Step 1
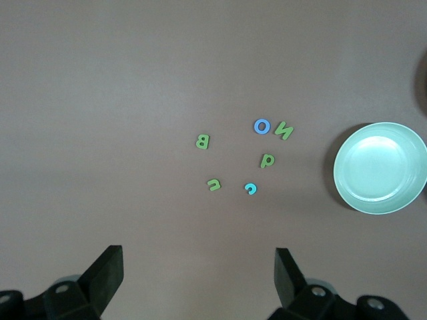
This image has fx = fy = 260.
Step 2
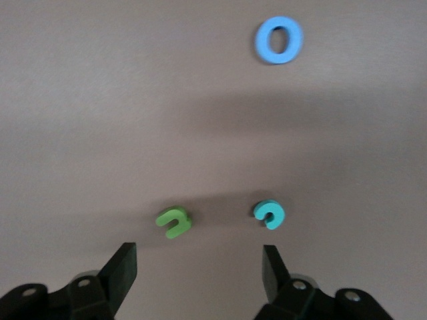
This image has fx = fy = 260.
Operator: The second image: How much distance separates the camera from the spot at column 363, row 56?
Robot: 0.207 metres.
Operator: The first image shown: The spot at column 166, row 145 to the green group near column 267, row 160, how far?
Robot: 0.226 metres.
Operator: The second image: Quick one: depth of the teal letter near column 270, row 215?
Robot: 0.232 metres.
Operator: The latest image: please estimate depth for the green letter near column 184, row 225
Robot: 0.219 metres.
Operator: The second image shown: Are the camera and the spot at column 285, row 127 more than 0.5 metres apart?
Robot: No.
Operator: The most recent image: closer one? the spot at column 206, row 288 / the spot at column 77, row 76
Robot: The spot at column 77, row 76.
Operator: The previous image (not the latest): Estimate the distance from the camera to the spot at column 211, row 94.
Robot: 0.555 metres.
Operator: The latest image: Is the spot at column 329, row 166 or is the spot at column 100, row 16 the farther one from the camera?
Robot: The spot at column 329, row 166.
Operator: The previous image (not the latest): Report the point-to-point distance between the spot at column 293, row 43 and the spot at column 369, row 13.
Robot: 0.161 metres.
